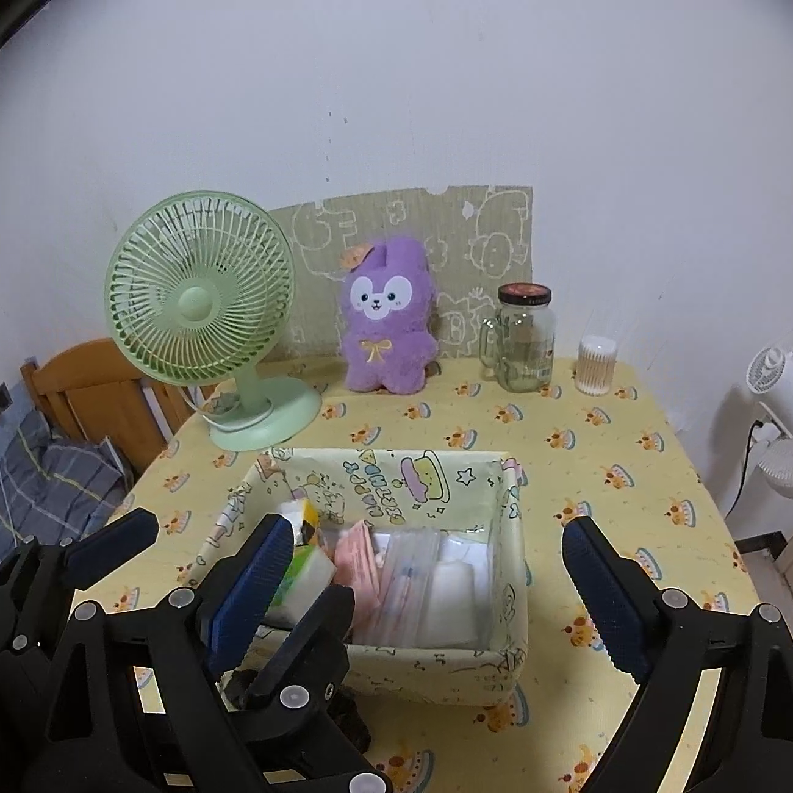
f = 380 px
Operator: Does the purple plush need to move down or up in the image so that it reaches the cartoon-print fabric basket at x=459, y=491?
Robot: down
Operator: Destination is the purple plush. Moving the cartoon-print fabric basket at x=459, y=491 there: closer to the camera or farther from the camera?
Robot: farther
Operator: Is the purple plush wider than 200mm in width? Return a boolean.
Robot: False
